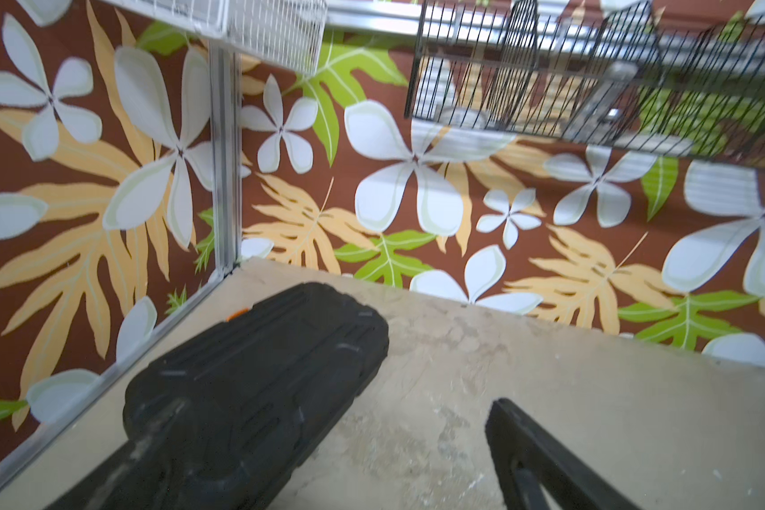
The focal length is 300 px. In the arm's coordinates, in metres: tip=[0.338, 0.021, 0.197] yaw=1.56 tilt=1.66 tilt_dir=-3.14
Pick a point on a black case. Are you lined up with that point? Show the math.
Black case: at (258, 381)
Going straight down, the gripper lands: below the picture
Error right in the picture ≈ -0.055 m
Error up in the picture ≈ 0.124 m
Picture right, in the arm's axes = (cos(yaw), sin(yaw)) = (cos(1.56), sin(1.56)) = (0.011, 1.000)
Picture up, in the arm's axes = (-sin(yaw), cos(yaw)) = (-1.000, 0.011)
Move = error right × picture right + error up × picture up = -0.055 × (0.011, 1.000) + 0.124 × (-1.000, 0.011) = (-0.125, -0.054) m
Target = tip + move = (0.338, 0.021) + (-0.125, -0.054) = (0.213, -0.033) m
Length of the move = √((-0.125)² + (-0.054)²) = 0.136 m
Lined up (within 0.02 m)? 0.136 ≥ 0.02, so no
